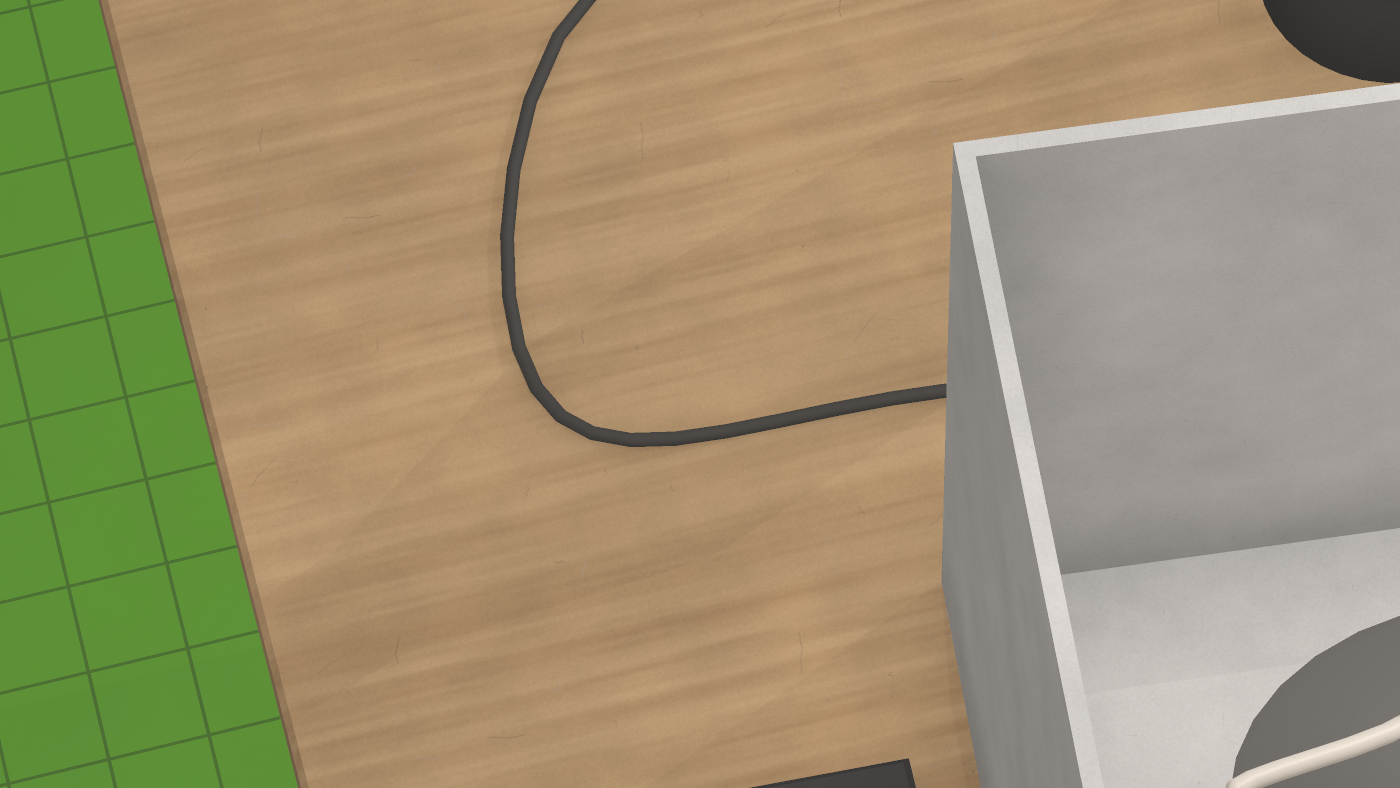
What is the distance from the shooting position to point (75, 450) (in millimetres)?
2373

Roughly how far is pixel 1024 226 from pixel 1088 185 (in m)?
0.02

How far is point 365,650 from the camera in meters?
1.55

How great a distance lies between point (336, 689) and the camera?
1543 millimetres

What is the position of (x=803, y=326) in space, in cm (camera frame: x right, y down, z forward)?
(3.0, -1.9, 159.9)

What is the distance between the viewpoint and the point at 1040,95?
1.64 metres

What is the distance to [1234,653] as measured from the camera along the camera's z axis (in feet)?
5.05

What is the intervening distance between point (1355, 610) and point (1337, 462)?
0.05 m

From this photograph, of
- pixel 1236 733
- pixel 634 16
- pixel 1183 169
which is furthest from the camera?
pixel 634 16

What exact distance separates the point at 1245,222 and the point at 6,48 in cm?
116.5

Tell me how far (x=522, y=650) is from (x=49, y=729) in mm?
791

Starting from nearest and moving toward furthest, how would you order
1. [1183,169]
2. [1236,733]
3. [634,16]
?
[1183,169], [1236,733], [634,16]

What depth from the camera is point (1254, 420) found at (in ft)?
4.90

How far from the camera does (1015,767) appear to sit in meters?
1.42

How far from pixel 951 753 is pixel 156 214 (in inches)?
11.37

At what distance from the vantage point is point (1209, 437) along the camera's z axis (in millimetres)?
1499

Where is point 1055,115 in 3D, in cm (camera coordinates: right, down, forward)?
(10.4, -8.1, 163.4)

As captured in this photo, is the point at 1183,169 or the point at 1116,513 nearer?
the point at 1183,169

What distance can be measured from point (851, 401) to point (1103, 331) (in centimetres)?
15.2

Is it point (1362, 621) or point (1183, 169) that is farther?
point (1362, 621)

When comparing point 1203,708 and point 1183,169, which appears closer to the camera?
point 1183,169

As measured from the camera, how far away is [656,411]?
1.59m

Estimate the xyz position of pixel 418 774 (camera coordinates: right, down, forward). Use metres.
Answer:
(-0.077, 0.104, 1.528)
